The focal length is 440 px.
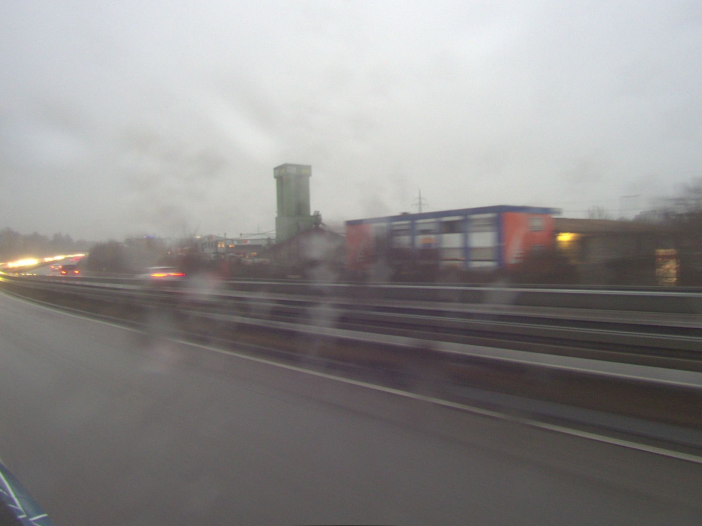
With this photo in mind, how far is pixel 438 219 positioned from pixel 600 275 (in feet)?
107

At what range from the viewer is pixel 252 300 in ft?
34.8

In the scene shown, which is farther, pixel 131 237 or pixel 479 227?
pixel 131 237

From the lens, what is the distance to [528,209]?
46.5 m

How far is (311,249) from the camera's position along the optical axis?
28.7 meters

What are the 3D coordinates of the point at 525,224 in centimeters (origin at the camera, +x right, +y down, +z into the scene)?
(1847, -397, 4634)

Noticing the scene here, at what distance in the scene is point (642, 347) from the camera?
4595 millimetres

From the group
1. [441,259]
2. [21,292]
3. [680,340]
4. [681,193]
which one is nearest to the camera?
[680,340]

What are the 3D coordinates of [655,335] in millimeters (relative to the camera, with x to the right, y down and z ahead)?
(3224, 751, 4652)

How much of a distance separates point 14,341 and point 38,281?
63.8 ft

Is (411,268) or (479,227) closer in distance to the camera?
(411,268)

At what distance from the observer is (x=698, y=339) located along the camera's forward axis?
430 centimetres

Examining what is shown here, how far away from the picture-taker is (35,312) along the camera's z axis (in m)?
16.1

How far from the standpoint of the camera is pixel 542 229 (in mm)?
48771

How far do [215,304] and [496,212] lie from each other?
128ft

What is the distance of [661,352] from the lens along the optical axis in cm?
448

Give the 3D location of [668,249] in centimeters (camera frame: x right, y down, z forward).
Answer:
(1230, -51, 1699)

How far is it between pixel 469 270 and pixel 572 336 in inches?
705

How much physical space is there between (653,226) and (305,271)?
19250 millimetres

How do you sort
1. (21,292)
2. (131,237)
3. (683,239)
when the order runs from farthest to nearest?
(131,237)
(21,292)
(683,239)

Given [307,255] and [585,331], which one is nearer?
[585,331]

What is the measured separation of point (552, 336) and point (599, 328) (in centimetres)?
66

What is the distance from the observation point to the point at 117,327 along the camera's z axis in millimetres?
11636
